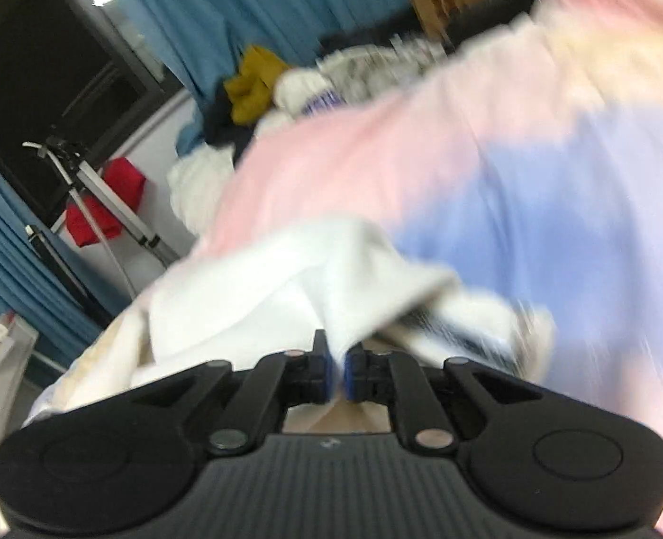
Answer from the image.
the depth at the point at <105, 142>?
135 cm.

Please report the distance between the lens and the point at <174, 126>.
136 cm.

Could you check if the point at <137, 34> is closer to the camera than 80 cm?
No.

